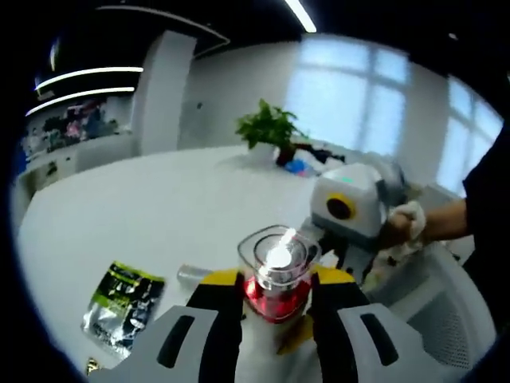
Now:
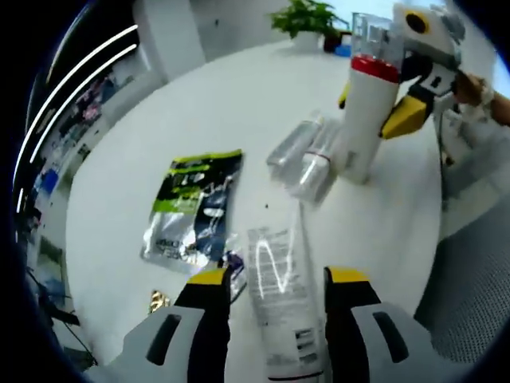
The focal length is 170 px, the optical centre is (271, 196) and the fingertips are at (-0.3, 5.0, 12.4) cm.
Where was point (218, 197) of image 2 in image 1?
[142, 313]
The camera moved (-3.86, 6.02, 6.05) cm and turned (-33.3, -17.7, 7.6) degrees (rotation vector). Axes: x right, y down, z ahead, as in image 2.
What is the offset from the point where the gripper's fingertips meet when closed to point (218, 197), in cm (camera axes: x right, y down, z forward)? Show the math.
Match in image 1: (142, 313)
Lens distortion: too large to triangulate
Depth ≈ 17.9 cm
Right of the camera ≈ -5.8 cm
Down from the camera ≈ 0.1 cm
From the fingertips = (right, down, depth) - fingertips = (-5.8, 0.1, 17.9) - (-0.3, 5.0, 12.4) = (-5.5, -4.9, 5.5) cm
Is that point where the fingertips would close? no
